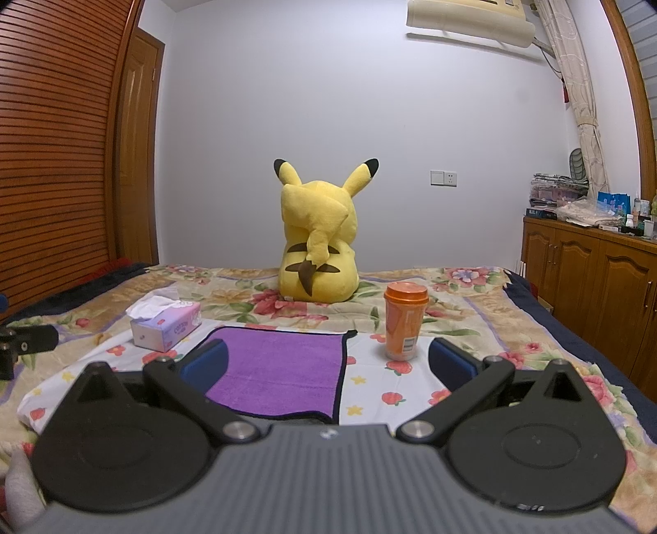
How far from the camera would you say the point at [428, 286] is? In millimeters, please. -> 1016 millimeters
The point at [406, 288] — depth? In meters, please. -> 0.53 meters
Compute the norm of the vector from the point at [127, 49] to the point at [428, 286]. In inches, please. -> 61 inches
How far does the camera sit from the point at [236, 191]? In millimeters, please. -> 1886 millimeters
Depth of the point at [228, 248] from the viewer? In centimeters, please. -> 198 centimeters
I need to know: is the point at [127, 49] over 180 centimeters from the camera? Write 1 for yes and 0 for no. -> 0
